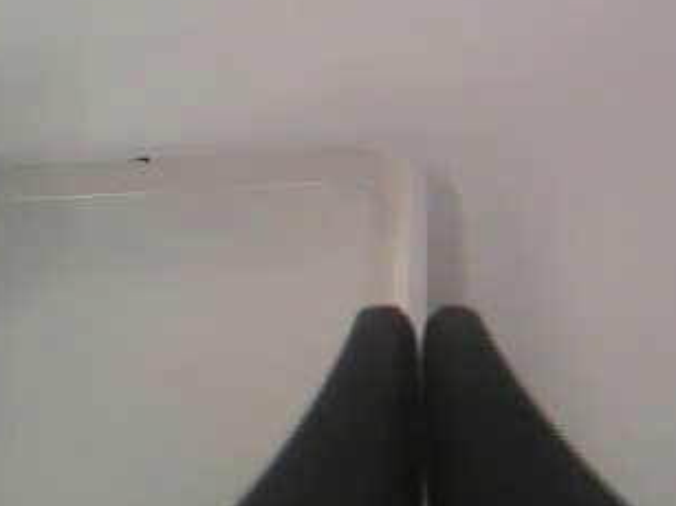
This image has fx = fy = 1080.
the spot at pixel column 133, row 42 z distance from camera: 50.6 cm
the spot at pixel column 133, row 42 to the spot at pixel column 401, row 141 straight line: 15.3 cm
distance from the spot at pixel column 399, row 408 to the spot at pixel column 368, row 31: 41.6 cm
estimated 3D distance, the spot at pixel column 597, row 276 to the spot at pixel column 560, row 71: 12.8 cm
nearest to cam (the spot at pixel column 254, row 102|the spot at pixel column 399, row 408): the spot at pixel column 399, row 408
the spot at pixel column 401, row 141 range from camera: 43.0 cm
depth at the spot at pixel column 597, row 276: 36.3 cm
